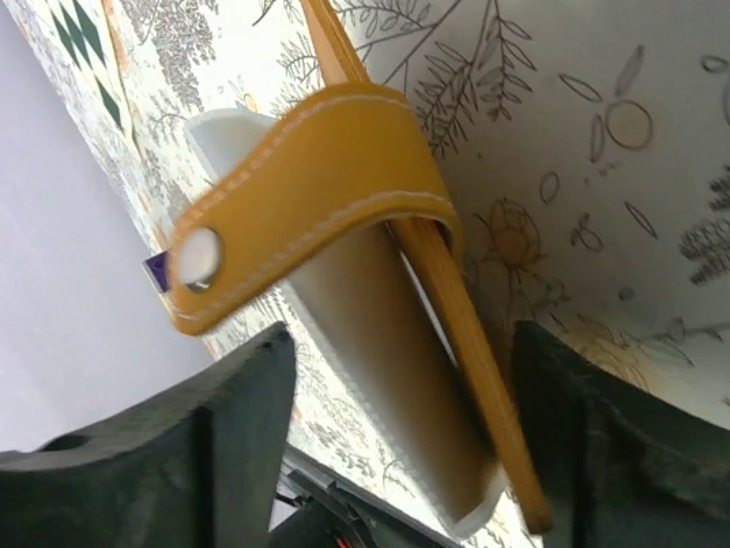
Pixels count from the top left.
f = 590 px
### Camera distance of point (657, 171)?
99 mm

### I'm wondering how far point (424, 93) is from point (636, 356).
79 mm

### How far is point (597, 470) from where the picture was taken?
89 mm

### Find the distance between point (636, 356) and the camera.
126 mm

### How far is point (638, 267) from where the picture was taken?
114 mm

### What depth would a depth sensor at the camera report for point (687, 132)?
91 mm

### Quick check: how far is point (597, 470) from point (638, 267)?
44 mm

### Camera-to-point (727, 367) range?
107 mm

